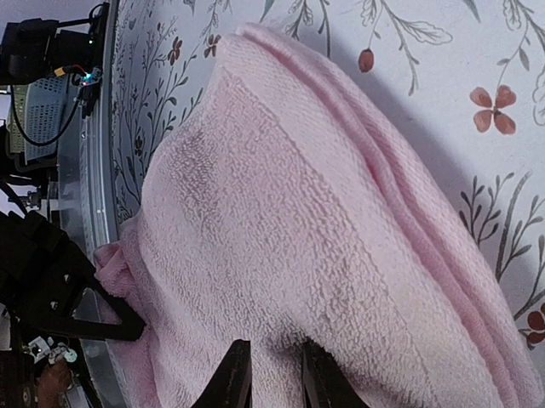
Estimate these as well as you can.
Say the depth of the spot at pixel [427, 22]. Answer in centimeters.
6.7
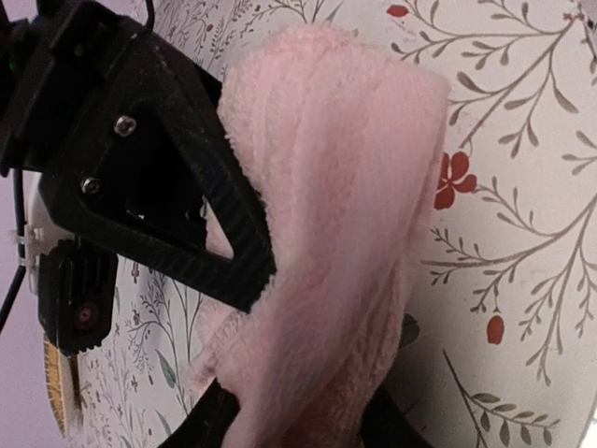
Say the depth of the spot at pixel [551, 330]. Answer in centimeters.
6.7
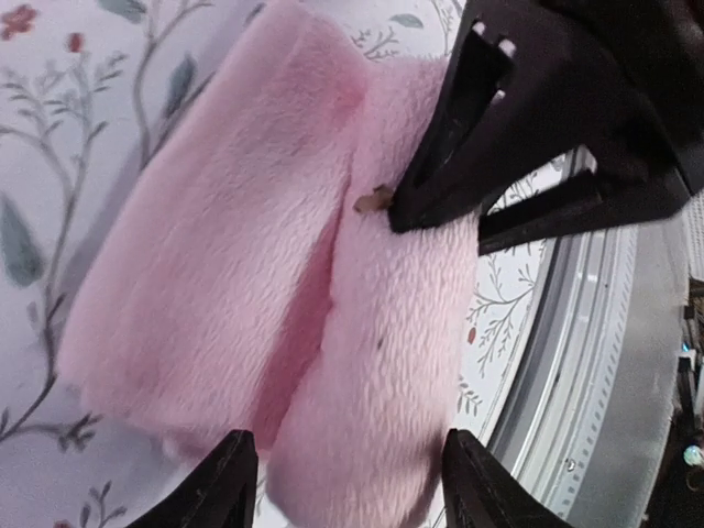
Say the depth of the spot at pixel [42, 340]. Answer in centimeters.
8.5
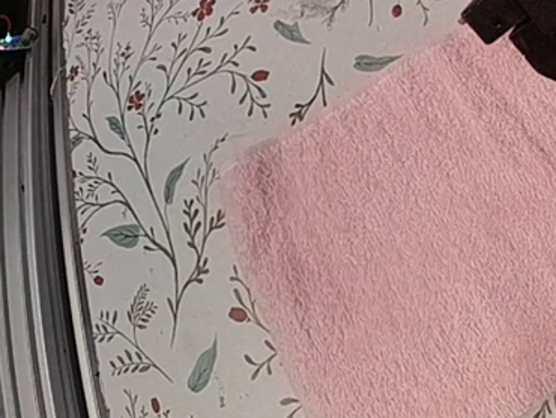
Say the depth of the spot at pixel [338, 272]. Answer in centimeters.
22.3
